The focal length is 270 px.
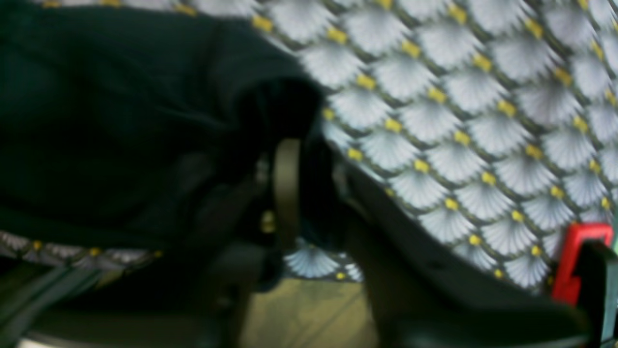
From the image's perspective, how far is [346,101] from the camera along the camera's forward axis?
0.144 m

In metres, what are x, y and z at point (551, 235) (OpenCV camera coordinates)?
(0.147, 0.037, 0.160)

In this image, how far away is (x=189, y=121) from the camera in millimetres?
126

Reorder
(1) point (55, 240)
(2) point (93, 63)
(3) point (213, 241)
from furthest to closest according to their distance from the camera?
(1) point (55, 240) > (2) point (93, 63) > (3) point (213, 241)

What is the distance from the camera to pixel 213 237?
0.069 m

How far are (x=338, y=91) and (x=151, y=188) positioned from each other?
4.35 inches

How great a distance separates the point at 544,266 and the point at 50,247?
0.305 m

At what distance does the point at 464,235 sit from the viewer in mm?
161

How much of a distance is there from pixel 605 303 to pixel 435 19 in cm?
18.7

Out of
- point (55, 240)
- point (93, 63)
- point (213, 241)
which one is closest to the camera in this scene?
point (213, 241)

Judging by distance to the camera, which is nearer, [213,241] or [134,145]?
[213,241]

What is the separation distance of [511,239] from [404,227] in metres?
0.138

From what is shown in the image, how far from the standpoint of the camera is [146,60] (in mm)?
121

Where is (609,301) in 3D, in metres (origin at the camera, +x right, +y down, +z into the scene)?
(0.172, 0.073, 0.148)

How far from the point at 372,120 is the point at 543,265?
144mm

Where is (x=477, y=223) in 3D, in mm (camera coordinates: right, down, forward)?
(100, 29, 159)

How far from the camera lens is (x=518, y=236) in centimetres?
16.0

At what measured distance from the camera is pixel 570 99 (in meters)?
0.140

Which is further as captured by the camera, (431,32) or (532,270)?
(532,270)

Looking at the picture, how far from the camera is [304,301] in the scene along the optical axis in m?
0.173

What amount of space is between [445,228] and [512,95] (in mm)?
81

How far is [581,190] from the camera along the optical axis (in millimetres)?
152
